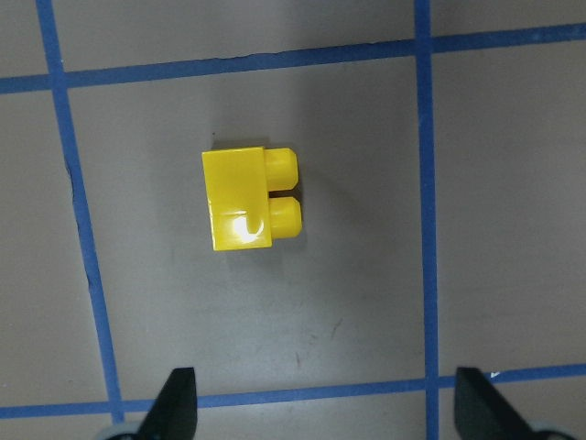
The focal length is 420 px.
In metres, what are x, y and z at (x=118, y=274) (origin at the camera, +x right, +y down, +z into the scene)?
(-0.126, 0.038, 0.303)

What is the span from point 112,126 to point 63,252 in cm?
9.6

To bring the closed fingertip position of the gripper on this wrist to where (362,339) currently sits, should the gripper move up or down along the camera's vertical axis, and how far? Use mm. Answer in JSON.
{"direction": "down", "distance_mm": 29}

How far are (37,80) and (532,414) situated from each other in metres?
0.428

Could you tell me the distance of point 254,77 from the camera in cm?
27.6

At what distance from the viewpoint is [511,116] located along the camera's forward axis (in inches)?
11.06

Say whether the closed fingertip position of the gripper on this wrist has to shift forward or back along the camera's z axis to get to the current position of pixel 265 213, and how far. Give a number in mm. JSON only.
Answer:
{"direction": "forward", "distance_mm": 102}

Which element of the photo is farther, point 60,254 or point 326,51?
point 60,254

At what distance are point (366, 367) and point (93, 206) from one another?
22.7cm

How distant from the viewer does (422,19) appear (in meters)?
0.269

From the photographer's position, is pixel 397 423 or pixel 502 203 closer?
pixel 502 203

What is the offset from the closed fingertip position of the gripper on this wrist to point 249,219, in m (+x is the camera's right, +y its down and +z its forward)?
(-0.041, -0.059, 0.103)

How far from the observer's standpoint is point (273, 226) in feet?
0.877

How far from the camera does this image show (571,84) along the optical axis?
277mm

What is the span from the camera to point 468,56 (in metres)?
0.273

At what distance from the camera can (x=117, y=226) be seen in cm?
29.6

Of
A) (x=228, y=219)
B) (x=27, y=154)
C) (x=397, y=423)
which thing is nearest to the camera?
(x=228, y=219)

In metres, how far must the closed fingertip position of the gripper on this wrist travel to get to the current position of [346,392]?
0.177

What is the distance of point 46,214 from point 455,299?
29.5cm

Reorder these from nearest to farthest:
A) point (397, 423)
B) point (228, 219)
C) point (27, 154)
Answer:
point (228, 219) → point (27, 154) → point (397, 423)

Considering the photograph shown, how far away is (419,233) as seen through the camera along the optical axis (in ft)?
0.974

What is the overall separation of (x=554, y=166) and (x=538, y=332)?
0.399 ft

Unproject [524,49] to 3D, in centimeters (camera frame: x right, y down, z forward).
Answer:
(14.7, -11.1, 27.3)

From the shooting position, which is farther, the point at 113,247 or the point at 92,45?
the point at 113,247

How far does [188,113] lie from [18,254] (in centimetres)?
15.8

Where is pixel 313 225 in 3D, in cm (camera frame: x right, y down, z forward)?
(1.3, 0.3, 29.6)

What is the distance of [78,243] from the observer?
11.73 inches
